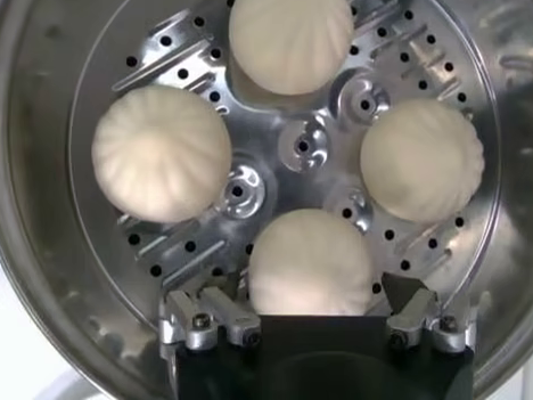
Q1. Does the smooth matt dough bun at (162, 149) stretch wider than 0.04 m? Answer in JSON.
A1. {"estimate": true}

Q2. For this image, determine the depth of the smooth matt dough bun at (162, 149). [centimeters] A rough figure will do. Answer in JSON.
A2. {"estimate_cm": 19}

